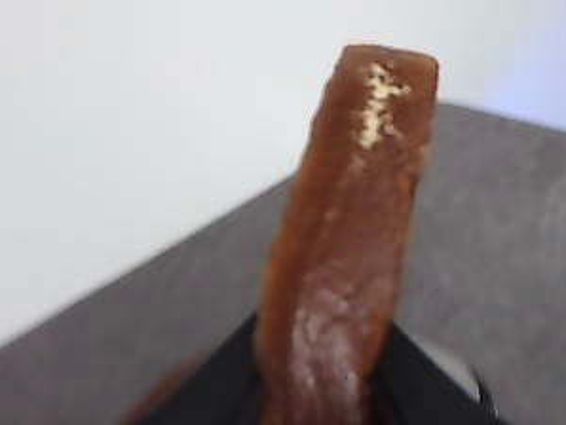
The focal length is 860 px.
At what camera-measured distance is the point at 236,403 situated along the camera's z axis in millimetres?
98

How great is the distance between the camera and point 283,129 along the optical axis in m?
1.016

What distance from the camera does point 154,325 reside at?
32.70 inches

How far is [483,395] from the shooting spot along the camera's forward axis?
0.455m

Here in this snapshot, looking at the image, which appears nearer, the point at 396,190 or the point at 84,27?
the point at 396,190

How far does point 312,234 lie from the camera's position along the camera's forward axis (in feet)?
0.343

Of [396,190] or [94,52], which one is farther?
[94,52]

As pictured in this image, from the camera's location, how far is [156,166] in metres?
0.901

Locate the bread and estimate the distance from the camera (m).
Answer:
(344, 266), 0.104 m

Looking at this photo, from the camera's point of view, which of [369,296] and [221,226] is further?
[221,226]

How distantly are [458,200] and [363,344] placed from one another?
34.15 inches

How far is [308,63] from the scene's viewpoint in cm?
100.7

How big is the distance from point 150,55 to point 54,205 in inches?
6.81

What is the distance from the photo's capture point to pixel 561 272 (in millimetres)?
816

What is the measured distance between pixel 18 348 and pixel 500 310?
1.470 ft

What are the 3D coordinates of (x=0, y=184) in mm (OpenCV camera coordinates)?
(-253, -25, 785)

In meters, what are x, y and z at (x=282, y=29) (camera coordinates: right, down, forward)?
(-0.001, -0.207, 0.959)

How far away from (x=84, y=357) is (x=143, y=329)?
59 mm
